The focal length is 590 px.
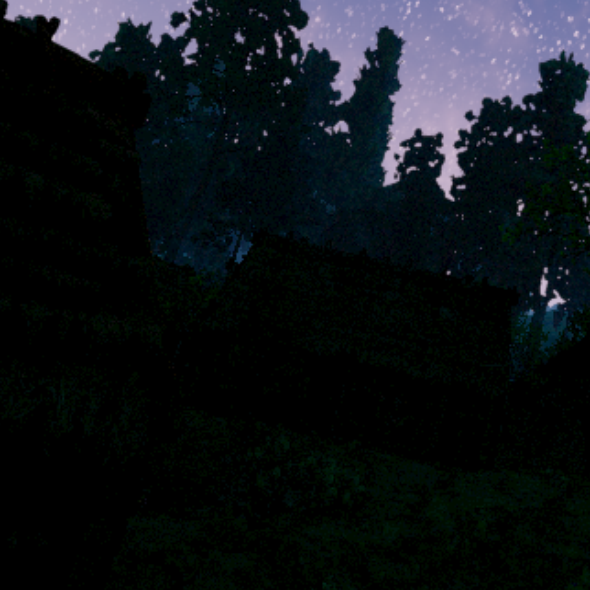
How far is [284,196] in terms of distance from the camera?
80.7 metres

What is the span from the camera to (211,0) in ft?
258

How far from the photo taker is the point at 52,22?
9464 millimetres

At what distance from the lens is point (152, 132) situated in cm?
8352

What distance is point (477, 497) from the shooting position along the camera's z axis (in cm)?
1646
